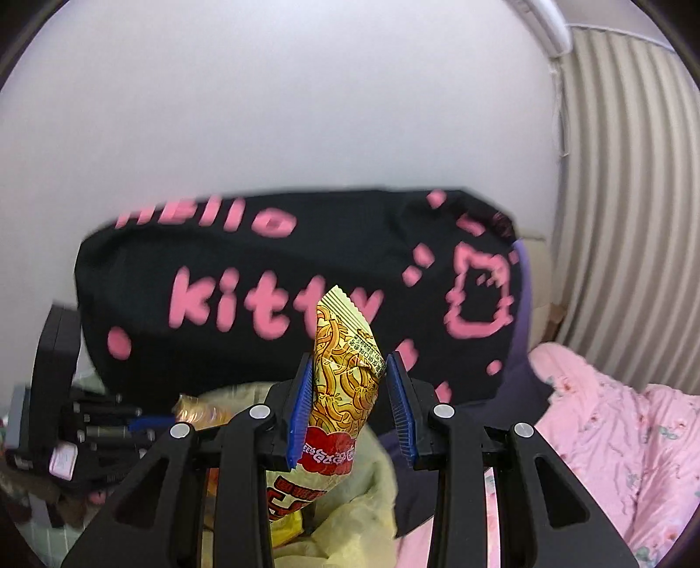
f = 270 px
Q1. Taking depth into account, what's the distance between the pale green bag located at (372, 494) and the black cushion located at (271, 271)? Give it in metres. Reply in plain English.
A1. The black cushion located at (271, 271) lies at a distance from the pale green bag located at (372, 494) of about 0.270 meters.

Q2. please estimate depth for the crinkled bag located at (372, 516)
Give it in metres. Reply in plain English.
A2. Relative to the camera, the crinkled bag located at (372, 516) sits at a depth of 0.156 meters.

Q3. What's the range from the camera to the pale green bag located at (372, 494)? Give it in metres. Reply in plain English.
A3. In this image, the depth of the pale green bag located at (372, 494) is roughly 0.180 meters.

